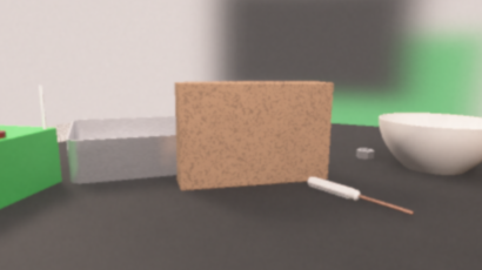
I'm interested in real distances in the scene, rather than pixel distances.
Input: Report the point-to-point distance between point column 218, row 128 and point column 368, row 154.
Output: 30.9 cm
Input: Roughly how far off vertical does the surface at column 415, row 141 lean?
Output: 19°
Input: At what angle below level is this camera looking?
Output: 10°
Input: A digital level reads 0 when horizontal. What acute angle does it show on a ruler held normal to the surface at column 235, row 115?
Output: 0°
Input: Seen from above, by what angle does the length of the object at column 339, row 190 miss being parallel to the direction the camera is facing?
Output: 38°
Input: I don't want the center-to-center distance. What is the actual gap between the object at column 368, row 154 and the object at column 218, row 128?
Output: 13.1 cm
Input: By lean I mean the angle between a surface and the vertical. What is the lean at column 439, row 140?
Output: 15°
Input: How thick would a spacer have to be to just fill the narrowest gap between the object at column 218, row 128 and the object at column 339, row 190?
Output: 1.6 cm
